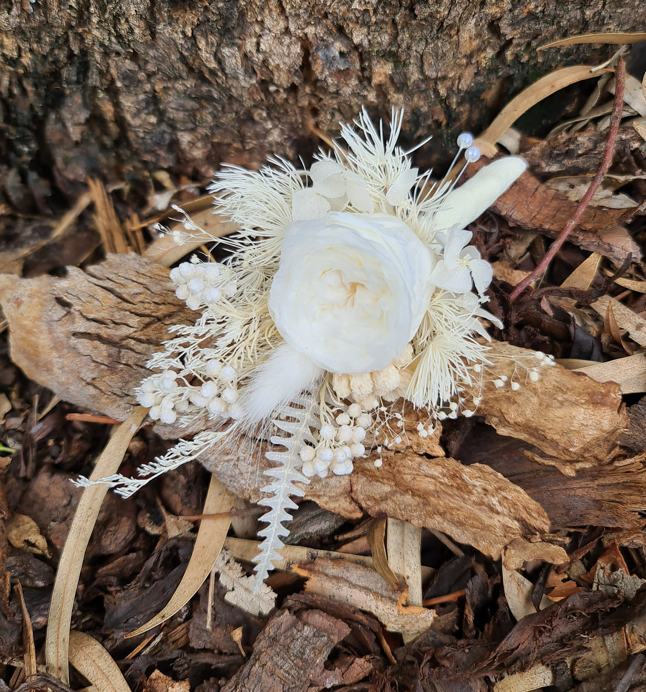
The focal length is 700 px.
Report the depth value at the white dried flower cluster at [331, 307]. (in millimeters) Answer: Approximately 227 mm
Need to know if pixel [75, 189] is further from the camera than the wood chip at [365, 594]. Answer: Yes
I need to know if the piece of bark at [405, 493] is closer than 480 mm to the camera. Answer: Yes
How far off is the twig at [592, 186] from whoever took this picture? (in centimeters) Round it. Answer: Approximately 25 cm
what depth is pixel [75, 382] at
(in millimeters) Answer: Approximately 259 mm
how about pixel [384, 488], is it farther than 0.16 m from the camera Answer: Yes
